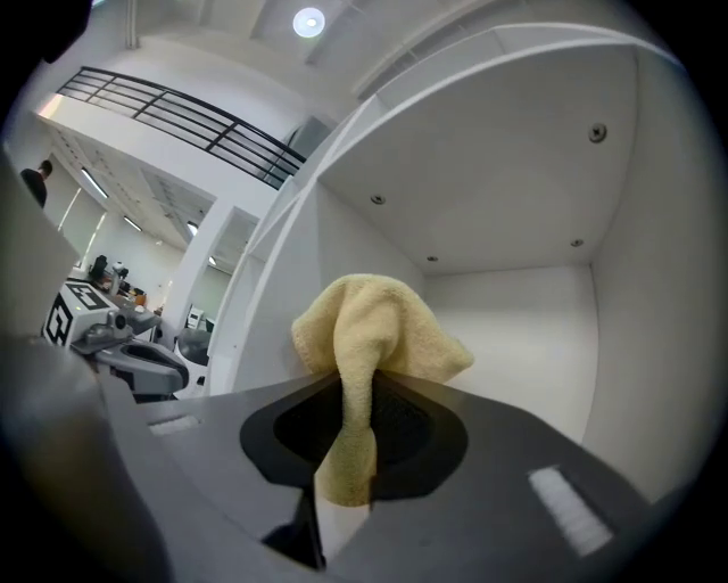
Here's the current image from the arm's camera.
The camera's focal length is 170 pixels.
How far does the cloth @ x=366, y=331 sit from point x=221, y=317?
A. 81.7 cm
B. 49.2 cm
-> B
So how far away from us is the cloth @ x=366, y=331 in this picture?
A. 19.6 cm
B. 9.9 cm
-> B
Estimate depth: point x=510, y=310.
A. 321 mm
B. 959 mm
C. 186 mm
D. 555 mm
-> C
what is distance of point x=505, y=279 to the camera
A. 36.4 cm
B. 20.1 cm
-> B
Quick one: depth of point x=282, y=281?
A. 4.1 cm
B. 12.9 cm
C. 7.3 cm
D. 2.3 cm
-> B
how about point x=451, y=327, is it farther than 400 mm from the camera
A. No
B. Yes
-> A
